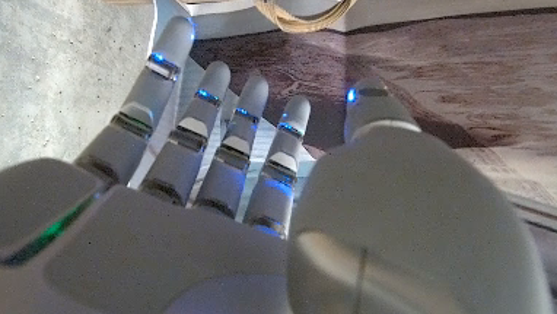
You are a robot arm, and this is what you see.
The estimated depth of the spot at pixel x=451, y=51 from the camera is 0.374 meters.
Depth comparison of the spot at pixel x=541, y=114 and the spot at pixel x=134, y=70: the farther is the spot at pixel x=134, y=70.
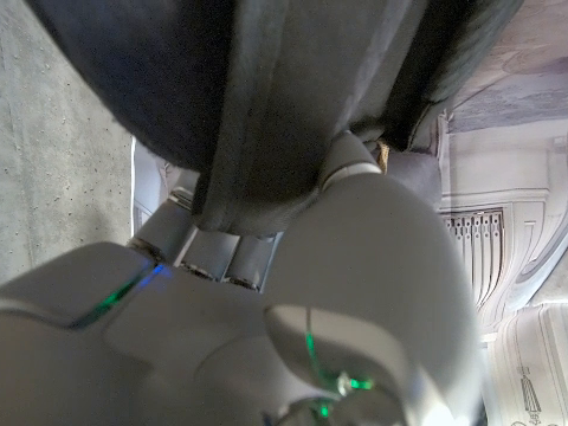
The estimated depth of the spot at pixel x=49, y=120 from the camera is 0.405 meters.
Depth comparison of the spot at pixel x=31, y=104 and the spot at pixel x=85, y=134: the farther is the spot at pixel x=85, y=134.
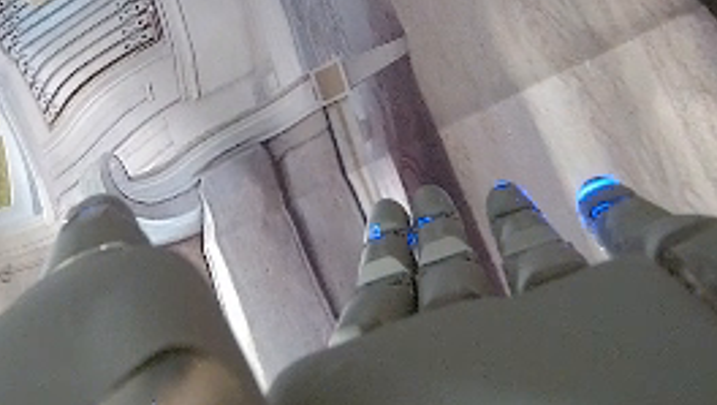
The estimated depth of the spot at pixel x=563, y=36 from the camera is 0.385 meters.
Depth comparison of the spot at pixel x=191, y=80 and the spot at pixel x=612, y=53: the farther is the spot at pixel x=191, y=80.
